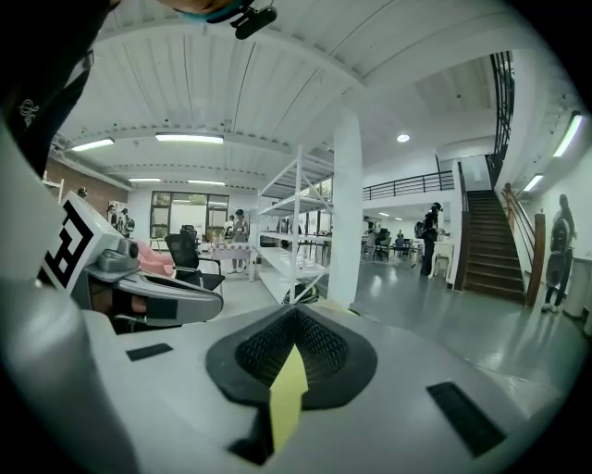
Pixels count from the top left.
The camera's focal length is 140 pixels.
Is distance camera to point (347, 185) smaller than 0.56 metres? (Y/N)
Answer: N
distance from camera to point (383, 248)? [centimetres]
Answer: Seen from the camera, point (383, 248) lies at a depth of 424.4 centimetres.
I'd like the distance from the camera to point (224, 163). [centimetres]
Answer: From the viewpoint of this photo, point (224, 163) is 334.6 centimetres away.
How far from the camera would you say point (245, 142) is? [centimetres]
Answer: The estimated depth of point (245, 142) from the camera is 227.5 centimetres.
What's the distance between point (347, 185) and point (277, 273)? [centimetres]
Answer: The 3D distance between point (347, 185) and point (277, 273) comes to 225.5 centimetres.
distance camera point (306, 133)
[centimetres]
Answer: From the viewpoint of this photo, point (306, 133) is 209.9 centimetres away.
